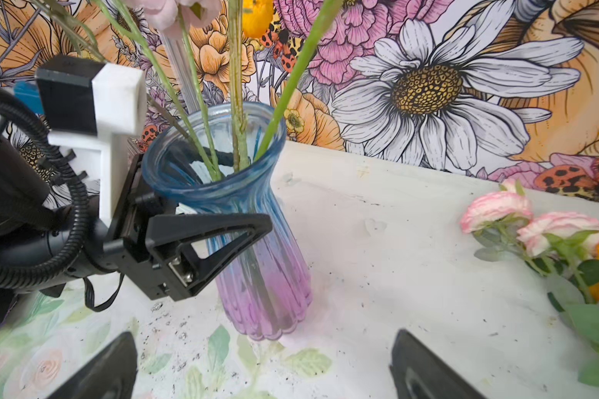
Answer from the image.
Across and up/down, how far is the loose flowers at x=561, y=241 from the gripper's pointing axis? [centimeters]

right 33.8 cm, down 8.3 cm

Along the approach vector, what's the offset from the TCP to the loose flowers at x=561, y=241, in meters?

0.174 m

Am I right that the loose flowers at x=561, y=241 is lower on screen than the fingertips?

no

